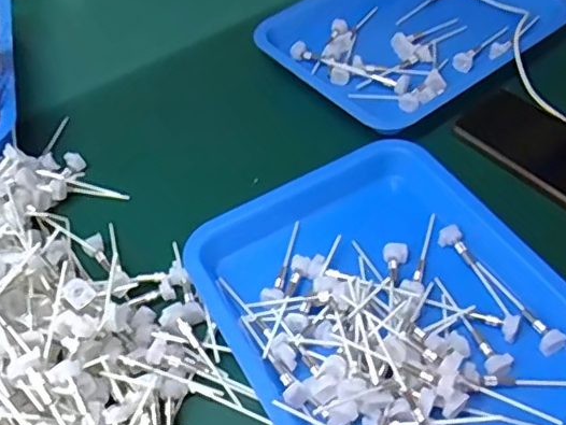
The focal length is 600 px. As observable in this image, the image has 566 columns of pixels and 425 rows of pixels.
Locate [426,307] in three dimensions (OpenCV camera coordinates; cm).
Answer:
(10.8, 7.1, 44.5)

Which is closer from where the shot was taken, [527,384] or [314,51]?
[527,384]

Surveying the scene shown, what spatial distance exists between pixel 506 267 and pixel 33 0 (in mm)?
684

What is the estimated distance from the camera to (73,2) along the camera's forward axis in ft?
2.686

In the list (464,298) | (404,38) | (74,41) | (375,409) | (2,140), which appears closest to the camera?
(375,409)

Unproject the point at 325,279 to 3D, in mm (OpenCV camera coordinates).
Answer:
(32, 51, 452)

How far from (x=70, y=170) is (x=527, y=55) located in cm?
51.3

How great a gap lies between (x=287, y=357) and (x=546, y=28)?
0.467 m

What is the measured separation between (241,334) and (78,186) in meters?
0.229

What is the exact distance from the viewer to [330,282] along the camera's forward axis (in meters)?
0.442

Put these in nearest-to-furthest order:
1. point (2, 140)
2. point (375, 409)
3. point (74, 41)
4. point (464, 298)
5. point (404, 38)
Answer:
point (375, 409), point (464, 298), point (2, 140), point (404, 38), point (74, 41)

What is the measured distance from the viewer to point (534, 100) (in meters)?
0.574

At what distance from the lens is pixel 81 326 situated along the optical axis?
1.279 feet

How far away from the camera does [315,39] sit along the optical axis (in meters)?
0.662

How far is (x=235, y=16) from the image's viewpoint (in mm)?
794

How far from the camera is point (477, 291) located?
456 mm

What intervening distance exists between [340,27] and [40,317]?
0.437 m

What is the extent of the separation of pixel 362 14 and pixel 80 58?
35.0 centimetres

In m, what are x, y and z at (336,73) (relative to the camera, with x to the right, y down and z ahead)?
(0.055, -0.142, 0.628)

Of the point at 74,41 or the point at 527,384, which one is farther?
the point at 74,41

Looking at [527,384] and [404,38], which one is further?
[404,38]

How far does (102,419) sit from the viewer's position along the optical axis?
1.233 ft

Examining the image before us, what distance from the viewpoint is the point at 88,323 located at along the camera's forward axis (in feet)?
1.289
